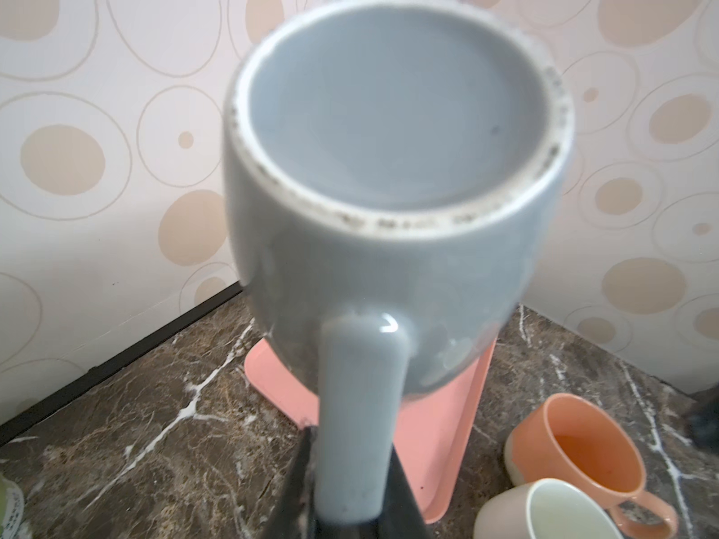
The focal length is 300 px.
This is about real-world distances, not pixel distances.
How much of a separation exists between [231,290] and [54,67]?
312mm

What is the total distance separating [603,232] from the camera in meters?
0.55

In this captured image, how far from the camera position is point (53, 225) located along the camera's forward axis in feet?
0.86

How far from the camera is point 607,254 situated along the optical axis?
1.823ft

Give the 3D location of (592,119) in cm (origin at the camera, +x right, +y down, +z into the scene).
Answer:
(35.9, -21.8, 48.7)

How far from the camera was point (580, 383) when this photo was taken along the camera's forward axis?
0.48m

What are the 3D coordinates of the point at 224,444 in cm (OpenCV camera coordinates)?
(-14.1, 17.1, 30.8)

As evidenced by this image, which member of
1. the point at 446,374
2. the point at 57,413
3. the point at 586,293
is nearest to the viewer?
the point at 446,374

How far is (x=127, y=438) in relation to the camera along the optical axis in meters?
0.29

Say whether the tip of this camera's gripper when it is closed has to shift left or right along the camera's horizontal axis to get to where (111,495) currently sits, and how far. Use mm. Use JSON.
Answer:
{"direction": "left", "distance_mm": 216}

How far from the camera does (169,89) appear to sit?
294mm

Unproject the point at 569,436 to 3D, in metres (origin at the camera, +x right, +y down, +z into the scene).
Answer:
(0.239, 0.178, 0.358)

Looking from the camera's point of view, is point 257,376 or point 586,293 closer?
point 257,376

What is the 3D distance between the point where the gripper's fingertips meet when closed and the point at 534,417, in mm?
315

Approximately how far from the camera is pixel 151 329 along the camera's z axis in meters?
0.40

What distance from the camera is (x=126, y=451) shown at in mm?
283

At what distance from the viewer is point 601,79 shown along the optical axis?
464 millimetres

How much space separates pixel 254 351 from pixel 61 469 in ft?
0.64

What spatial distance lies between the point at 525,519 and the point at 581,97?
0.54 metres

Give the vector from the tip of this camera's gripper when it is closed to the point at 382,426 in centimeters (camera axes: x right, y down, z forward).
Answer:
(1.0, -2.5, -4.0)

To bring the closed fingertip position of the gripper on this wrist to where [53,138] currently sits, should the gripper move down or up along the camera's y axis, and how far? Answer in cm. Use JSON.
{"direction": "up", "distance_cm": 15.3}

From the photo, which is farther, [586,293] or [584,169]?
[586,293]

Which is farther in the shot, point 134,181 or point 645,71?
point 645,71

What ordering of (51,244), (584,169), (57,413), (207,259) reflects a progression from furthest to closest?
(584,169)
(207,259)
(57,413)
(51,244)

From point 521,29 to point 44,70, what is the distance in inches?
23.49

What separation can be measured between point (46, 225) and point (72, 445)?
0.20 metres

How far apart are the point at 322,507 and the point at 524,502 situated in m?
0.27
